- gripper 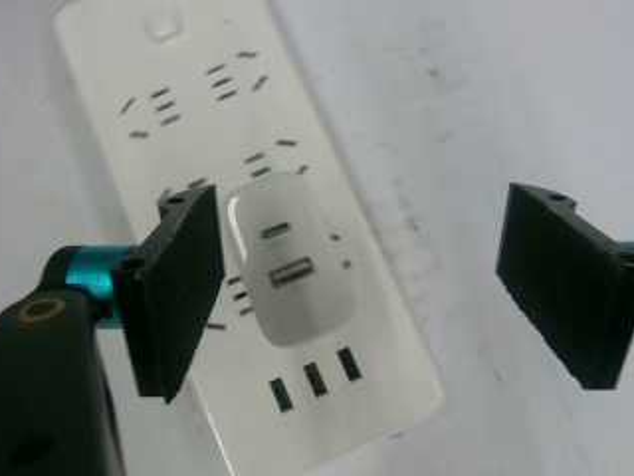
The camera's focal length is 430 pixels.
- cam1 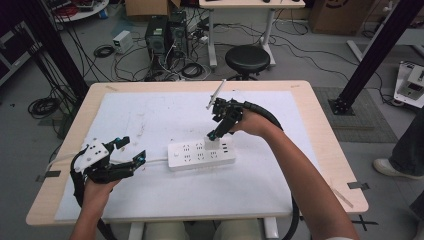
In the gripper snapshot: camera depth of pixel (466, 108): 8.1 inches
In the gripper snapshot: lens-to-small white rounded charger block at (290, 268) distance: 6.6 inches
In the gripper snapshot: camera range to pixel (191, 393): 7.6 inches
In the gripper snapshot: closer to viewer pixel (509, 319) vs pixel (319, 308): pixel (319, 308)
